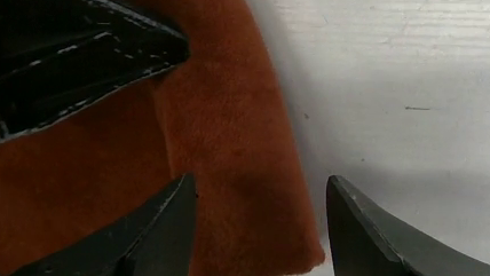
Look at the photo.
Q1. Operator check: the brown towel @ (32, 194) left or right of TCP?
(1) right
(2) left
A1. 2

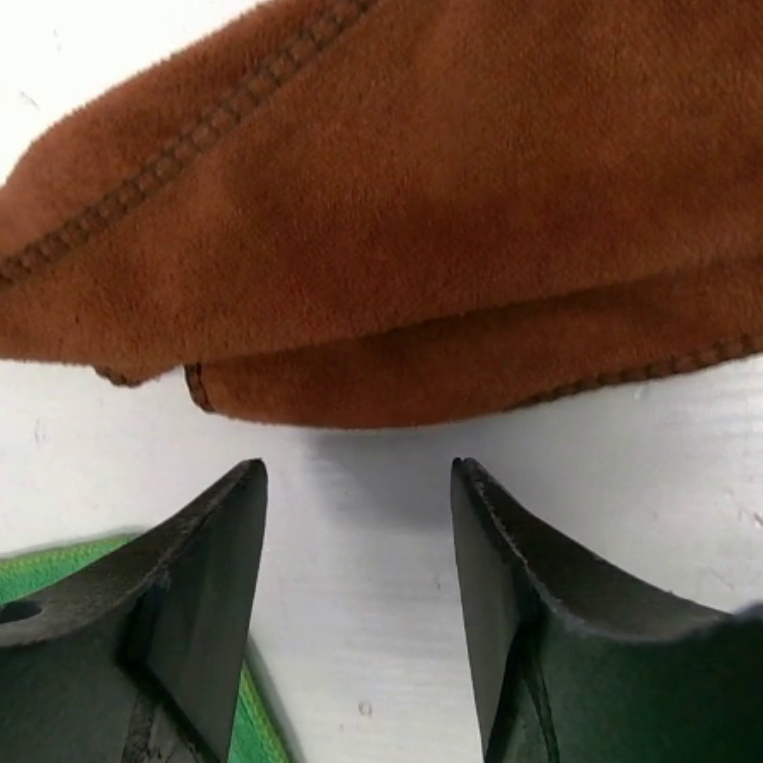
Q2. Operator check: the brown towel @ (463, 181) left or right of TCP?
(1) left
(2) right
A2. 2

